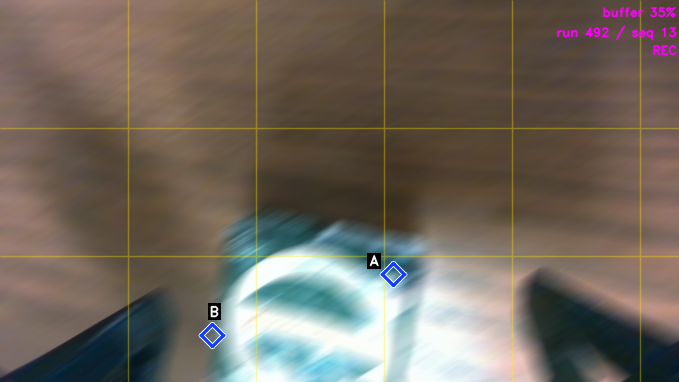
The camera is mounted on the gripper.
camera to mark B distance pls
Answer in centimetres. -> 14.3
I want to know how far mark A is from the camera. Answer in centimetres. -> 10.0
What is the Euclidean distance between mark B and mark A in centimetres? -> 8.8
